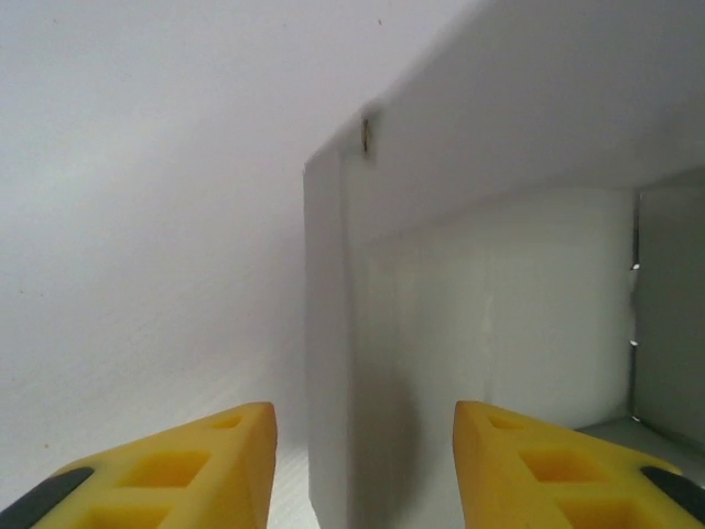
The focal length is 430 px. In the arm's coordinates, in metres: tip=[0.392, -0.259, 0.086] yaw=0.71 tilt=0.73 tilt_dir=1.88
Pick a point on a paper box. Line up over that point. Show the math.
Paper box: at (329, 363)
Going straight down, the gripper lands at: (297, 397)
Error right in the picture ≈ 0.010 m
Error up in the picture ≈ 0.011 m
Picture right, in the arm's axes = (cos(yaw), sin(yaw)) = (cos(0.71), sin(0.71)) = (0.758, 0.652)
Picture up, in the arm's axes = (-sin(yaw), cos(yaw)) = (-0.652, 0.758)
Move = error right × picture right + error up × picture up = 0.010 × (0.758, 0.652) + 0.011 × (-0.652, 0.758) = (0.000, 0.015) m
Goal = tip + move = (0.392, -0.259) + (0.000, 0.015) = (0.392, -0.244) m
Distance to move = √(0.000² + 0.015²) = 0.015 m
Lined up to begin with (within 0.02 m)? 0.015 < 0.02, so yes
